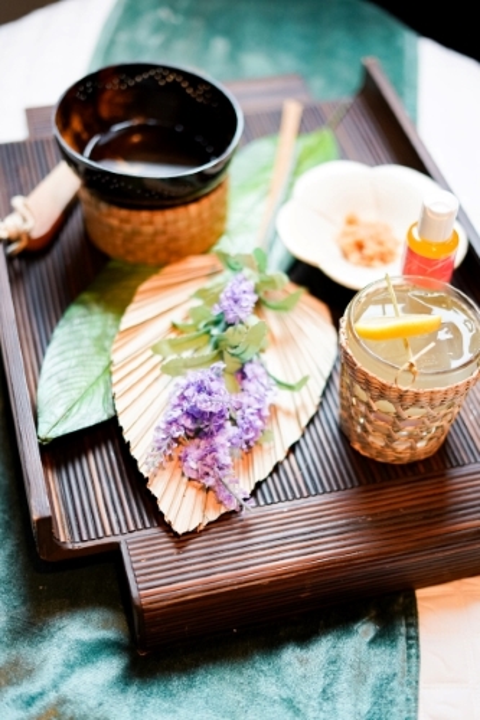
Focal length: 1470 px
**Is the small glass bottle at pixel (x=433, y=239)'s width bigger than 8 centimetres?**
No

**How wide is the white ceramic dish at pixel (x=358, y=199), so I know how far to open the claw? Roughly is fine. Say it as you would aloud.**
Twelve centimetres

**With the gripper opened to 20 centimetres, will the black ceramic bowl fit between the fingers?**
Yes

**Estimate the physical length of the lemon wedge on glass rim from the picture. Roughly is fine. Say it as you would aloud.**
Five centimetres

